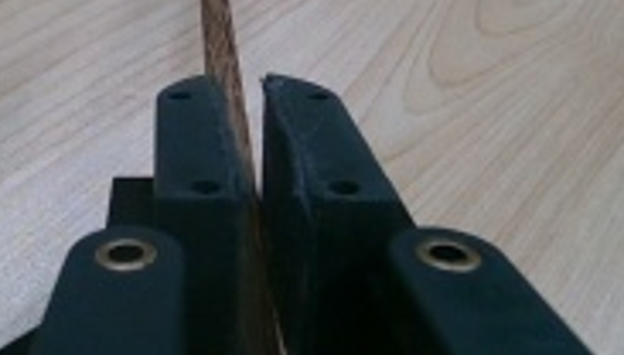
Prompt: Tell me whether the spot at pixel (618, 97) is closer to the camera than the spot at pixel (581, 226).
Response: No

Prompt: Of the two, the spot at pixel (502, 199) and the spot at pixel (25, 312), which is closest to the camera?
Response: The spot at pixel (25, 312) is nearer the lens.

Prompt: i need the depth for the spot at pixel (400, 32)
Response: Close to 222 millimetres.

